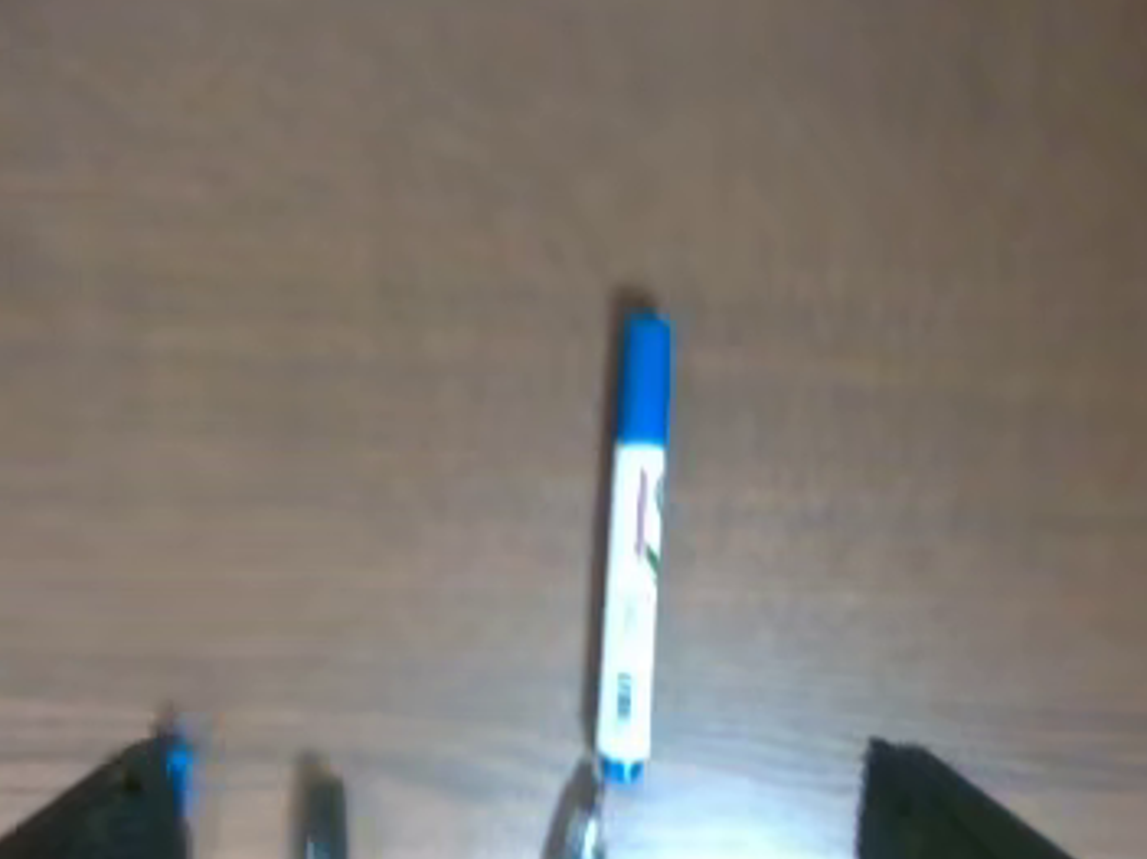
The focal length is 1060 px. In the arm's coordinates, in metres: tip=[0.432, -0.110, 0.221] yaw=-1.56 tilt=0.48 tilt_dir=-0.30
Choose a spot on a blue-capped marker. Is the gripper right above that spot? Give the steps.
Blue-capped marker: at (645, 380)
Where the gripper would land: (416, 543)
Gap right in the picture ≈ 0.069 m
Gap up in the picture ≈ 0.050 m
Picture right, in the arm's axes = (cos(yaw), sin(yaw)) = (cos(-1.56), sin(-1.56)) = (0.011, -1.000)
Picture up, in the arm's axes = (-sin(yaw), cos(yaw)) = (1.000, 0.011)
Move = gap right · picture right + gap up · picture up = 0.069 · (0.011, -1.000) + 0.050 · (1.000, 0.011) = (0.051, -0.068) m
Goal = tip + move = (0.432, -0.110) + (0.051, -0.068) = (0.483, -0.178) m
Length of the move = √(0.051² + (-0.068)²) = 0.085 m
Lined up (within 0.02 m)? 0.085 ≥ 0.02, so no
